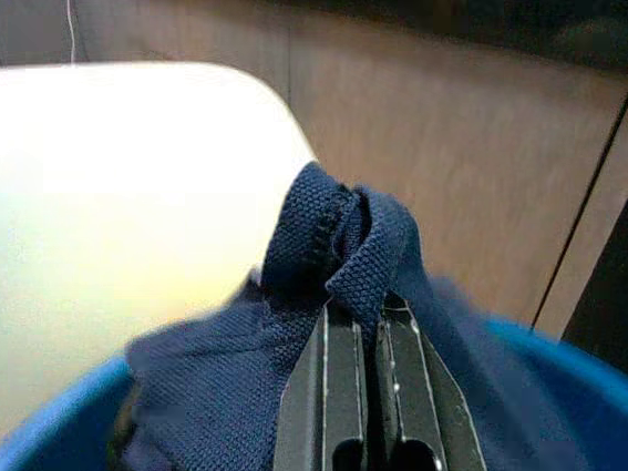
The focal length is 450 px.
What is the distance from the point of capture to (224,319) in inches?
4.85

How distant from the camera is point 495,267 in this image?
0.527 meters

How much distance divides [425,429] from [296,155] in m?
0.340

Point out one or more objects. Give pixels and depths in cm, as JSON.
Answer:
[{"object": "navy shirt", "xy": [338, 241], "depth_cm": 10.0}]

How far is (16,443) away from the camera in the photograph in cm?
18.1

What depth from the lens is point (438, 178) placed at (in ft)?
1.872

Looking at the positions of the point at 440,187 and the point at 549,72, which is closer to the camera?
the point at 549,72

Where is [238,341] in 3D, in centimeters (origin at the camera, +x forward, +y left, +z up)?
(11.5, 1.9, -2.7)

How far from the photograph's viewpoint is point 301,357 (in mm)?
80

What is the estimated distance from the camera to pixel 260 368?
0.106 m

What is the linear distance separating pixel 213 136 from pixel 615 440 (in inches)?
12.60

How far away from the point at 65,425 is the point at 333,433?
0.576 feet

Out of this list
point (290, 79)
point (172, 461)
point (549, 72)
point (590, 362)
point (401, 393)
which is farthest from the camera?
point (290, 79)

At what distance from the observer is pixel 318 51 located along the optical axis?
0.713 m

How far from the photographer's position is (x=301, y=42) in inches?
29.49

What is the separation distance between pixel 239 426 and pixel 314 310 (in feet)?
0.100

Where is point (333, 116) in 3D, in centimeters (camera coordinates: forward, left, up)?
(73.0, -3.3, 19.1)

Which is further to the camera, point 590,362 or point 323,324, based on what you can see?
point 590,362
